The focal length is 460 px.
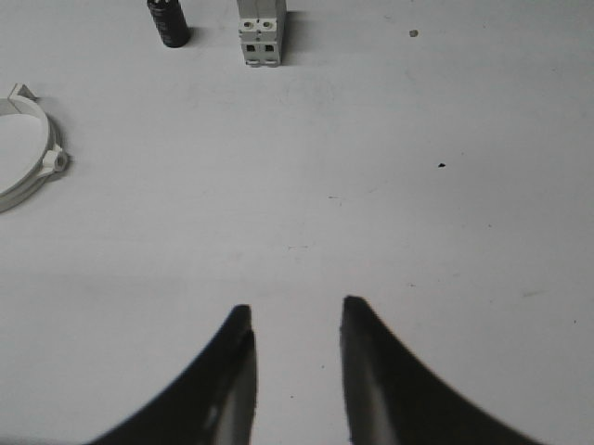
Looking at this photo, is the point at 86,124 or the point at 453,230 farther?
the point at 86,124

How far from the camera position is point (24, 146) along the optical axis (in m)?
0.426

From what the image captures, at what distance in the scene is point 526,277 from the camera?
335 millimetres

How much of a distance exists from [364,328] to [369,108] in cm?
35.1

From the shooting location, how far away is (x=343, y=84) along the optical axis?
1.435 feet

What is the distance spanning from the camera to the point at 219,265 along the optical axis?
35.5cm

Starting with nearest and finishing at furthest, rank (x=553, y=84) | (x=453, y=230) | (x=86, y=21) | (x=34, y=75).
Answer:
(x=453, y=230) < (x=553, y=84) < (x=34, y=75) < (x=86, y=21)

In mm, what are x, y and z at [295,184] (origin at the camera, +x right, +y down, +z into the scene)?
(1, -23, 387)

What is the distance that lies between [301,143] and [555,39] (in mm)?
274

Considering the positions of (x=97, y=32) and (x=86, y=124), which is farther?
(x=97, y=32)

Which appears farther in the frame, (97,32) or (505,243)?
(97,32)

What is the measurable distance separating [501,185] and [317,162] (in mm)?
151

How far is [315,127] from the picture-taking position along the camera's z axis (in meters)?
0.415

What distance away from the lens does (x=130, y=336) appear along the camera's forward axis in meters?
0.333

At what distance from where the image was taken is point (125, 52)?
1.566ft

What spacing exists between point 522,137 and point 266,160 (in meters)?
0.221

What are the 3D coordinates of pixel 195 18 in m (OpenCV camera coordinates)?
(-0.106, -0.209, 0.496)

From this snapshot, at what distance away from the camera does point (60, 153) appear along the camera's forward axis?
400mm

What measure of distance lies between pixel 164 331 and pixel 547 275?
0.920ft

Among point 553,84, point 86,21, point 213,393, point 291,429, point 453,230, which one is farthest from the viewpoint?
point 86,21

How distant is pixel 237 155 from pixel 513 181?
233 mm

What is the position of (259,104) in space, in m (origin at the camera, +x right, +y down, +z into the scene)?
(-0.033, -0.102, 0.432)

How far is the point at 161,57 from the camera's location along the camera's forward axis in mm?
471
